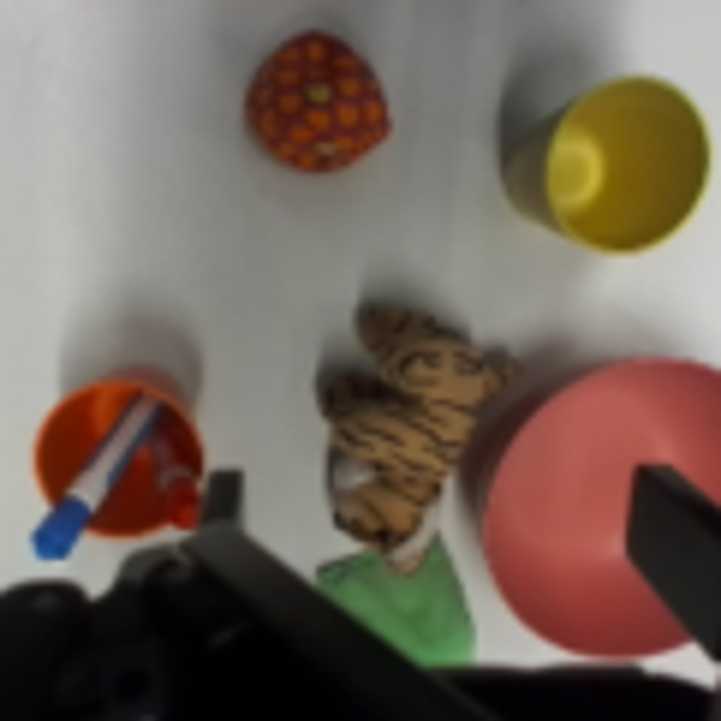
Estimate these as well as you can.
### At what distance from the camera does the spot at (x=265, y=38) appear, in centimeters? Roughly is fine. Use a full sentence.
Looking through the camera, the spot at (x=265, y=38) is about 38cm away.

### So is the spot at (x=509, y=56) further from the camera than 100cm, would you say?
nope

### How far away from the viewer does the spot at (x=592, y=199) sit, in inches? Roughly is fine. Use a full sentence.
Looking through the camera, the spot at (x=592, y=199) is about 17in away.

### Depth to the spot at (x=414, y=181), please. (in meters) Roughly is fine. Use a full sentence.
The camera sees the spot at (x=414, y=181) at a depth of 0.41m.

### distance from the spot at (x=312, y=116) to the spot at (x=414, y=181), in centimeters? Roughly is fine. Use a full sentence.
The straight-line distance between the spot at (x=312, y=116) and the spot at (x=414, y=181) is 9cm.

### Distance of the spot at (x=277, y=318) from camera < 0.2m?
nope

